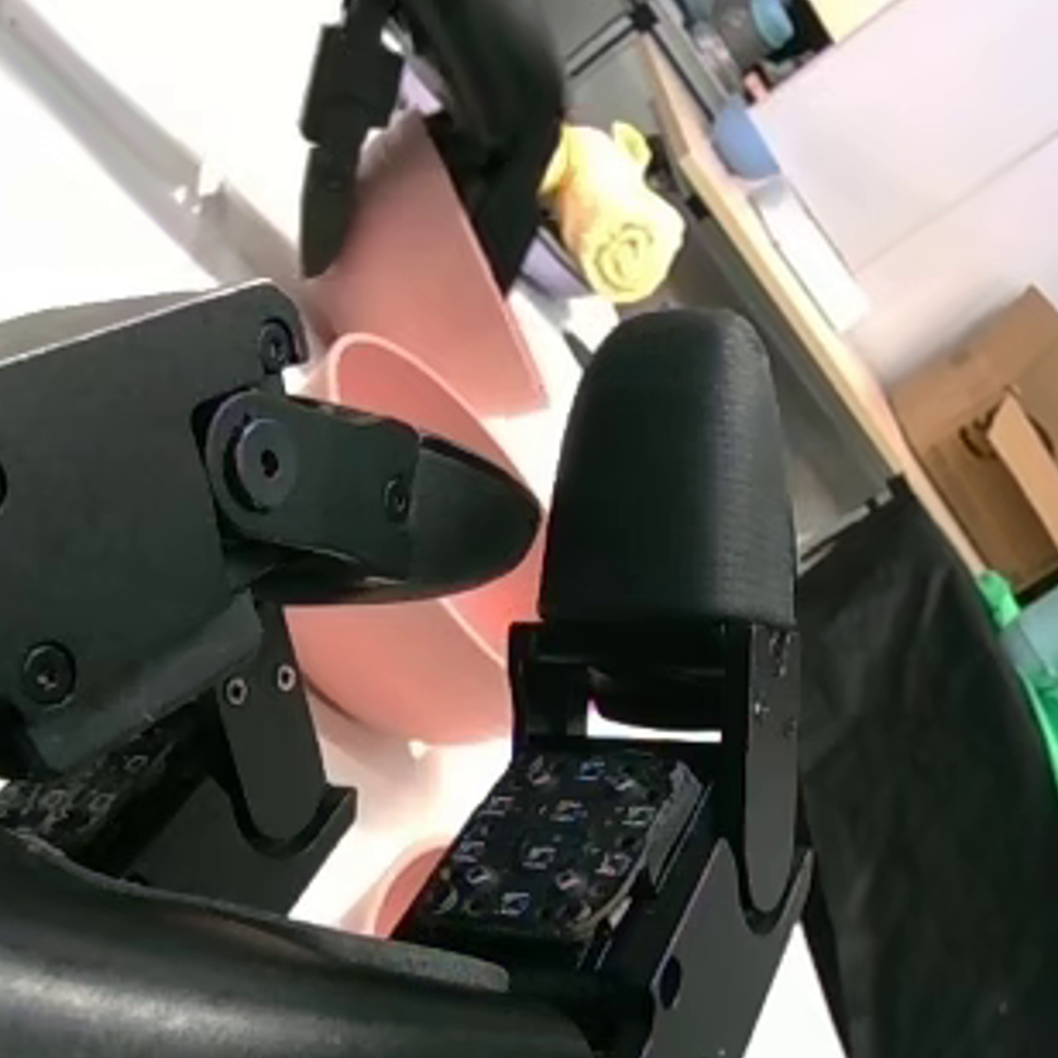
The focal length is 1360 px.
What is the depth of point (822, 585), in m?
1.192
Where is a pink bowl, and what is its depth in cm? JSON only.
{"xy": [413, 283], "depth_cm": 47.3}
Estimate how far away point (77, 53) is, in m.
0.478
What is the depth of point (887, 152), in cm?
210.7
